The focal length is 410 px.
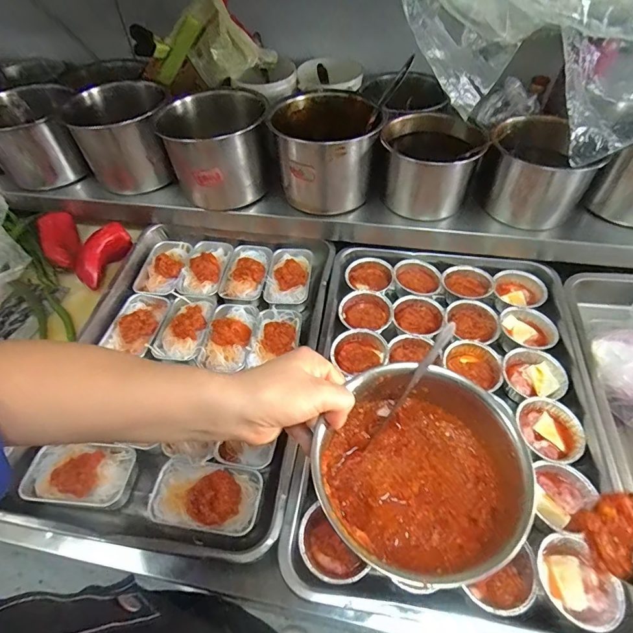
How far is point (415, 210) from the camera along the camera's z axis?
66.0 cm

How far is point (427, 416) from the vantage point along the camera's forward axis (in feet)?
1.234

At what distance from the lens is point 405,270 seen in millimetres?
655

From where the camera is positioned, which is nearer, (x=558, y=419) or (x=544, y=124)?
(x=558, y=419)

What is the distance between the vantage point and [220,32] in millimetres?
644

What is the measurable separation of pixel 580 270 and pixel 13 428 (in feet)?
2.325

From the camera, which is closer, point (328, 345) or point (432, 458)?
point (432, 458)

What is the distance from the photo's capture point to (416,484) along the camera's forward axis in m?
0.336

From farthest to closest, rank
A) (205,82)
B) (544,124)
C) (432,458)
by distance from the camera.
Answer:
(205,82), (544,124), (432,458)

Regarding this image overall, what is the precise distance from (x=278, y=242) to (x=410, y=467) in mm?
475

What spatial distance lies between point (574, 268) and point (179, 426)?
610 millimetres

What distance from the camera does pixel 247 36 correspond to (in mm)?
663

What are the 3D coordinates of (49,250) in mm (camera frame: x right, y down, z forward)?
(-448, -110, 680)

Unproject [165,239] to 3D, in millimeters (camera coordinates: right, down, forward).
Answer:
(-269, -137, 723)

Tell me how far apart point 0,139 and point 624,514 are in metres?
0.949

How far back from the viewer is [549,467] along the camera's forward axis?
1.493 ft

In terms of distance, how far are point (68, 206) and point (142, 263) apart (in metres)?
0.187

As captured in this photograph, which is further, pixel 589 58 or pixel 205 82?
pixel 205 82

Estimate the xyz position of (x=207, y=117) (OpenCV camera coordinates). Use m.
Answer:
(-0.194, -0.354, 0.722)

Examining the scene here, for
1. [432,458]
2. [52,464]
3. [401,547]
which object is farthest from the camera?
[52,464]

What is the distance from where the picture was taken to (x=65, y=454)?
0.488 metres

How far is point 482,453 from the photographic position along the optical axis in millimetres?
347

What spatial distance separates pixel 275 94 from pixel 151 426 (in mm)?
587
